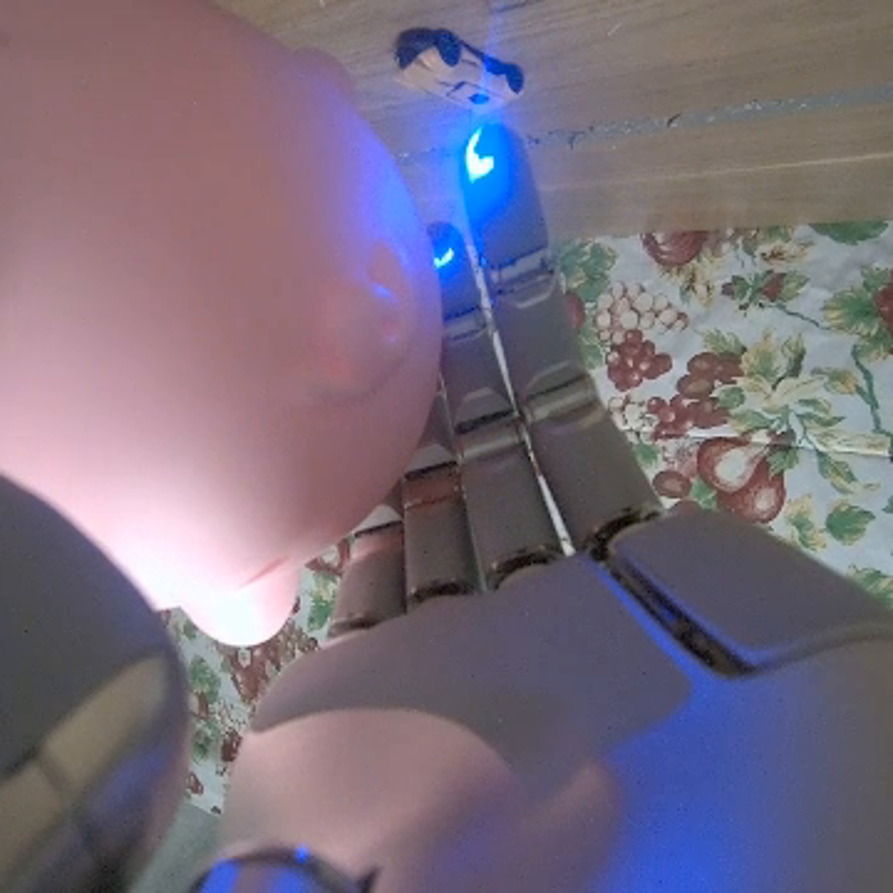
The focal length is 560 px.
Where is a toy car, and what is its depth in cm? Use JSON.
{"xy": [457, 53], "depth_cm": 26.0}
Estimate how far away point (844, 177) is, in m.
0.405
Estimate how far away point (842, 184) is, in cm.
42.1
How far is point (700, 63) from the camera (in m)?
0.270
